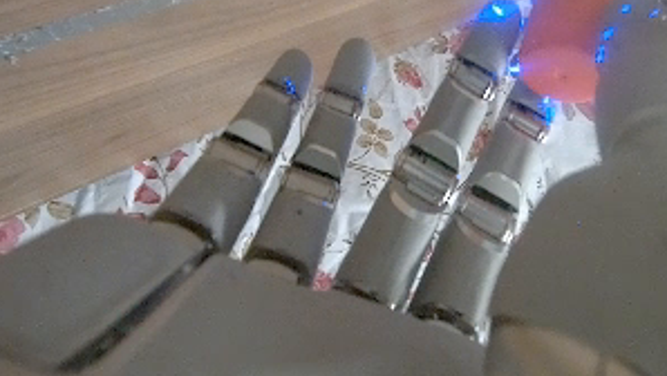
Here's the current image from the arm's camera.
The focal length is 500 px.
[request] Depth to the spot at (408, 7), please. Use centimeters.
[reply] Approximately 52.0 centimeters.
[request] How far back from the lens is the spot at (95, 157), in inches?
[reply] 18.4 inches from the camera.
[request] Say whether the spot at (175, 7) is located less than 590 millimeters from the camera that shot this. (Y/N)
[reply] Y
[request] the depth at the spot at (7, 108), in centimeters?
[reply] 33.6 centimeters.
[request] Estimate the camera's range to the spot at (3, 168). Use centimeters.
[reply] It's about 40.4 centimeters away.
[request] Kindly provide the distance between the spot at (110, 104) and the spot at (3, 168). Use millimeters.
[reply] They're about 89 millimeters apart.
